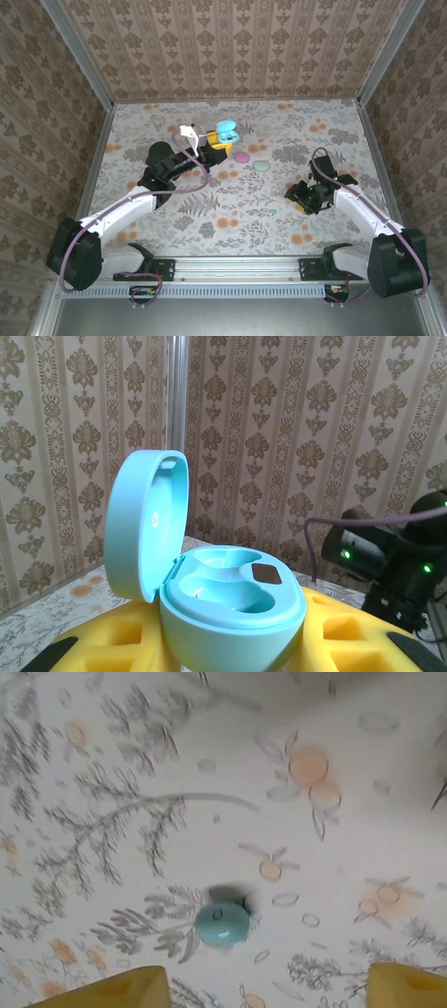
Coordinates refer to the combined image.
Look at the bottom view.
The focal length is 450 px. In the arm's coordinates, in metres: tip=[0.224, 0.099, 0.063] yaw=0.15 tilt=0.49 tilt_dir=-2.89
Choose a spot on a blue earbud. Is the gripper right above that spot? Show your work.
Blue earbud: pixel (222, 923)
Going straight down, the gripper lands at: (352, 852)
Offset right in the picture ≈ -0.042 m
Offset up in the picture ≈ -0.035 m
Picture right, in the arm's axes = (cos(yaw), sin(yaw)) = (cos(0.15), sin(0.15)) = (0.989, 0.149)
Picture up, in the arm's axes = (-sin(yaw), cos(yaw)) = (-0.149, 0.989)
Move = offset right × picture right + offset up × picture up = -0.042 × (0.989, 0.149) + (-0.035) × (-0.149, 0.989) = (-0.036, -0.041) m
New position = tip + move = (0.224, 0.099) + (-0.036, -0.041) = (0.188, 0.058) m
Length of the move = √((-0.036)² + (-0.041)²) = 0.055 m
Lined up (within 0.02 m)? 0.055 ≥ 0.02, so no
